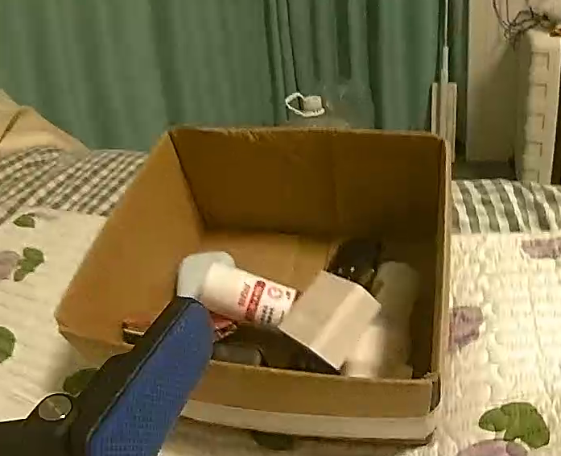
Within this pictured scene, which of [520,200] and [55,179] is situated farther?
[55,179]

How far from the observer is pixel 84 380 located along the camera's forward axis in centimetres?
36.1

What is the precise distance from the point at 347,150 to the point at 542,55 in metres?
1.36

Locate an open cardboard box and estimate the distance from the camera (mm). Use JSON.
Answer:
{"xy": [124, 255], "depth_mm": 344}

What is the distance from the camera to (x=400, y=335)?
313mm

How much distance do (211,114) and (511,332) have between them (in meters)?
1.73

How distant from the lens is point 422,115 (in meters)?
2.15

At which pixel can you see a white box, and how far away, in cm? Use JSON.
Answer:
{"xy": [333, 315], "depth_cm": 30.5}

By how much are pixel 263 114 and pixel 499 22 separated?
1.15 m

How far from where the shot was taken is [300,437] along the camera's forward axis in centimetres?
31.7

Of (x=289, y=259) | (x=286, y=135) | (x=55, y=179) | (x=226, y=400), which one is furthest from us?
(x=55, y=179)

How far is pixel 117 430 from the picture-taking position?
0.08 meters

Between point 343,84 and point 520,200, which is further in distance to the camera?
point 343,84

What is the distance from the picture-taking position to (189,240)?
433mm

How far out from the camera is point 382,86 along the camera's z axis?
6.956ft

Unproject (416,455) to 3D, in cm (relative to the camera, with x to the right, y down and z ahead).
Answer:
(7.7, 14.8, 28.7)

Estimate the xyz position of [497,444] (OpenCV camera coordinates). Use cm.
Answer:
(12.3, 13.8, 26.6)

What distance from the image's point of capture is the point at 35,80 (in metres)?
1.19

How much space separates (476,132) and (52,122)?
1.70 metres

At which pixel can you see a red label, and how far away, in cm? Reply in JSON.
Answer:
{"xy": [248, 292], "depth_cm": 34.9}
